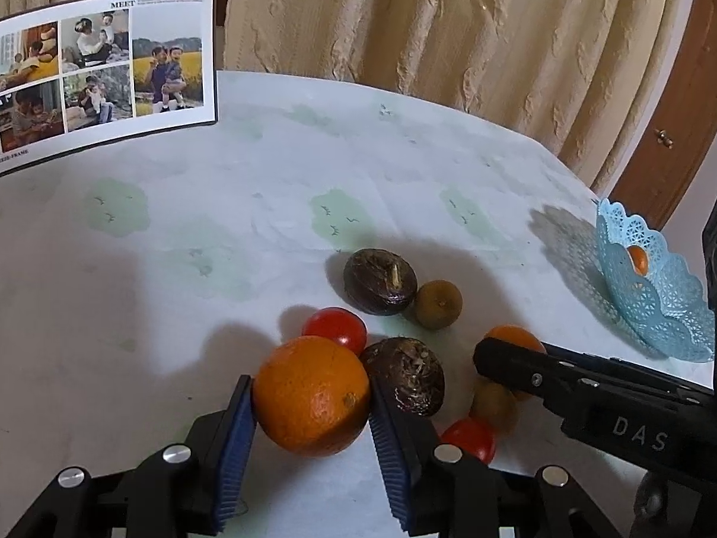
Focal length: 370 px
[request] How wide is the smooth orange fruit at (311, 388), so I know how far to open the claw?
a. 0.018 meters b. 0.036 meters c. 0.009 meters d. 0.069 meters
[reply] b.
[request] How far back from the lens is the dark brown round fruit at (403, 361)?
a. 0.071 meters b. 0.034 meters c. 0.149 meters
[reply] c.
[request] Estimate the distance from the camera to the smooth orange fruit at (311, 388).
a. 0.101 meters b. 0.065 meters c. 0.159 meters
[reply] a.
